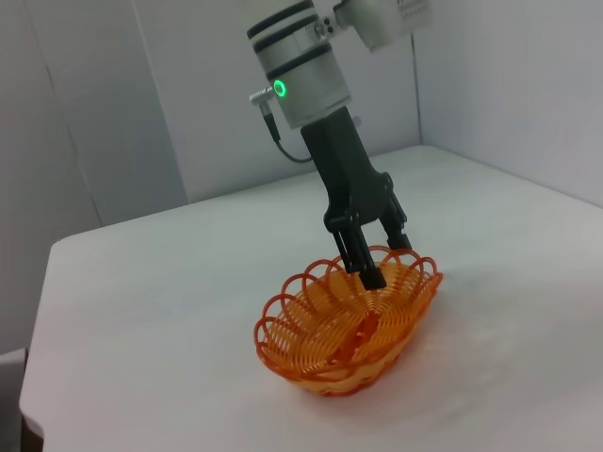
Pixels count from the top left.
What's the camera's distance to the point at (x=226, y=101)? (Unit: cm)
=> about 83.7 centimeters
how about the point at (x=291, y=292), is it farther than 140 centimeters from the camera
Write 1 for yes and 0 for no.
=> 0
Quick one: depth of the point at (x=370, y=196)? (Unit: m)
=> about 0.434 meters
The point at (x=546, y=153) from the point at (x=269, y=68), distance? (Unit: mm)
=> about 401 millimeters
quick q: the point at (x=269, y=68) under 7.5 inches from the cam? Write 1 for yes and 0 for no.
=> 0
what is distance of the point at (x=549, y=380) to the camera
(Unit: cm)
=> about 38.6 centimeters
